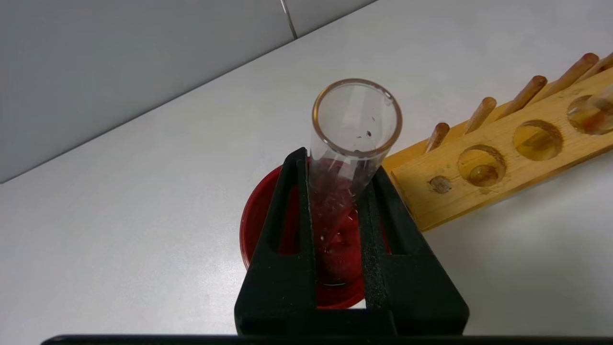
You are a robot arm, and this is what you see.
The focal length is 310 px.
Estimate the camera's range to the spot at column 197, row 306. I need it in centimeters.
~25.6 centimeters
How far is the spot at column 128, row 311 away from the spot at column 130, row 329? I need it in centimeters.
~1.5 centimeters
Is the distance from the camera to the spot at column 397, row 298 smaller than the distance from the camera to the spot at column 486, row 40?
yes
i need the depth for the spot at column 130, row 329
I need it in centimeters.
~26.2 centimeters
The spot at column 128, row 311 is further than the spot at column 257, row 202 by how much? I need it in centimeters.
~9.0 centimeters
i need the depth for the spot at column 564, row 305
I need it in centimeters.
~20.4 centimeters
